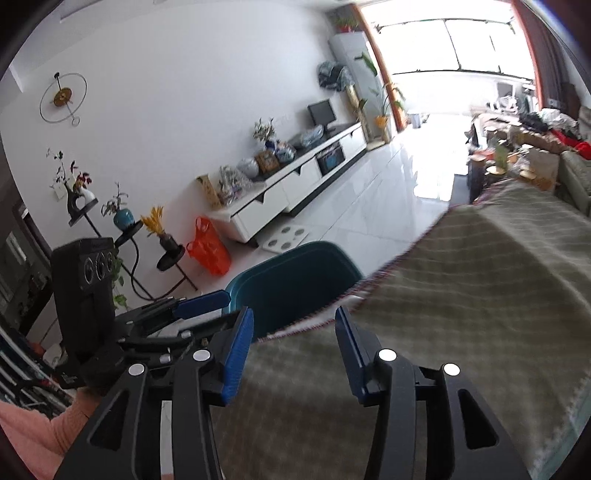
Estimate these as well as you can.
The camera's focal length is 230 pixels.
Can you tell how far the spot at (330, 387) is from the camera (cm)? 13.1 centimetres.
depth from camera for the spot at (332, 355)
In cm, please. 15.0 centimetres.
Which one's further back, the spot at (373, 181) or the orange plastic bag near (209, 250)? The spot at (373, 181).
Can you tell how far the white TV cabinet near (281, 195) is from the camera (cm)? 175.3 centimetres.
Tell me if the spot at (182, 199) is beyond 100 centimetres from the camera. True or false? True.
